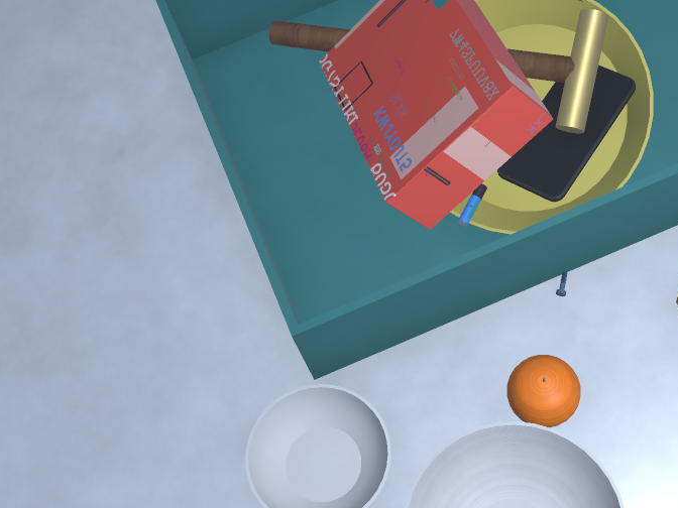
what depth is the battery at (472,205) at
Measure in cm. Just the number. 114.9
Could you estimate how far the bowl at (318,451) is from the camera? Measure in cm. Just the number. 111.5
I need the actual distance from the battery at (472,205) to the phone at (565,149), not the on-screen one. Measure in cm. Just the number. 10.2
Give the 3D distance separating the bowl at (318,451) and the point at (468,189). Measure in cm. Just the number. 27.8
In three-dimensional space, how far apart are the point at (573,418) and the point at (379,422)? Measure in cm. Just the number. 17.7
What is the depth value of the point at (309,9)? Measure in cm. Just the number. 131.3
